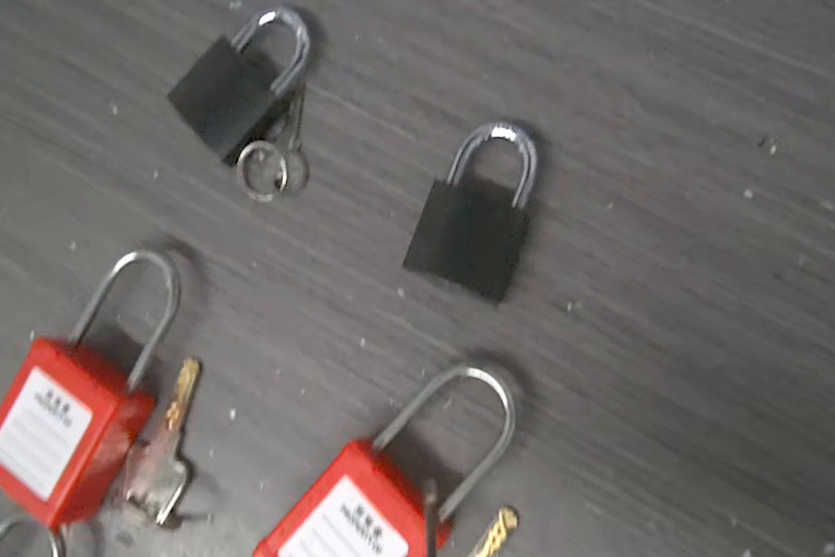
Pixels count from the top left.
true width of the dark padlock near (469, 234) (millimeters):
31
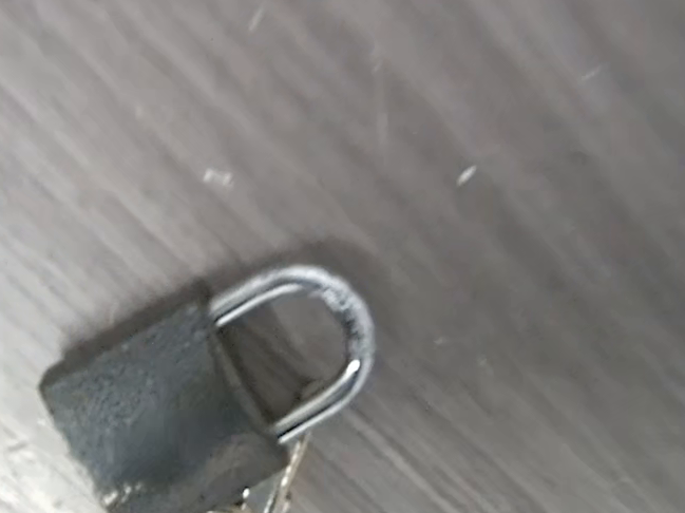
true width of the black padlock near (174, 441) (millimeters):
31
